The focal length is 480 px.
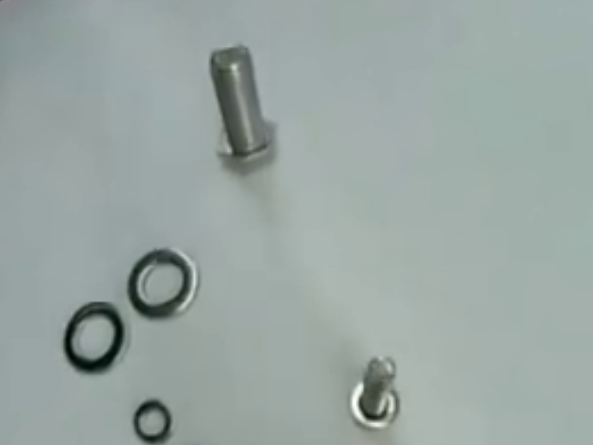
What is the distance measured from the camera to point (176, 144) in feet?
0.90

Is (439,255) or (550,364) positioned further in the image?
(439,255)

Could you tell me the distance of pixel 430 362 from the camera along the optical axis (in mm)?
192

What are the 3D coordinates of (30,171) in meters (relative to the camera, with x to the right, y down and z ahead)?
(-0.173, -0.037, 0.278)

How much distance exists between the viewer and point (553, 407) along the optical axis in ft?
0.57

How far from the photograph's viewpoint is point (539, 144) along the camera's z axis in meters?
0.25

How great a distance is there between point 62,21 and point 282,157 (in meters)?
0.29

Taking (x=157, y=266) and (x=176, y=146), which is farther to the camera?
(x=176, y=146)

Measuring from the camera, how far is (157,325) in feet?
0.70

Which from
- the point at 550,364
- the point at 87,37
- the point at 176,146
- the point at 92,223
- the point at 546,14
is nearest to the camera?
the point at 550,364

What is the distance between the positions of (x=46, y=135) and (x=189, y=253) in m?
0.15

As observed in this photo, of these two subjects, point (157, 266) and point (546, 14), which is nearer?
point (157, 266)

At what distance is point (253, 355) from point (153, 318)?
0.05m

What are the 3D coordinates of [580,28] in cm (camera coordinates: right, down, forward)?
(22.0, -16.4, 31.8)

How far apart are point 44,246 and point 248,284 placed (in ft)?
0.41

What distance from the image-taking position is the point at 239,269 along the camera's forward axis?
225 millimetres

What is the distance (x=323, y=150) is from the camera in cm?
25.9

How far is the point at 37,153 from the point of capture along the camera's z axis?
0.29 meters

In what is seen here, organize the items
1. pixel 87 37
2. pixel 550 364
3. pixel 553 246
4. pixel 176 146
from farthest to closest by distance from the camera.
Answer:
pixel 87 37 > pixel 176 146 > pixel 553 246 > pixel 550 364

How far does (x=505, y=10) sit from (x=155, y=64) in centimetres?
26.6

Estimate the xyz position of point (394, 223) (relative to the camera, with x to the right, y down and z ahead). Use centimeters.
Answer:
(4.7, 0.0, 23.0)

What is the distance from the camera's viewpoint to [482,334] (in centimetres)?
19.6

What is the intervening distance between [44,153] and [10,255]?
0.07 metres
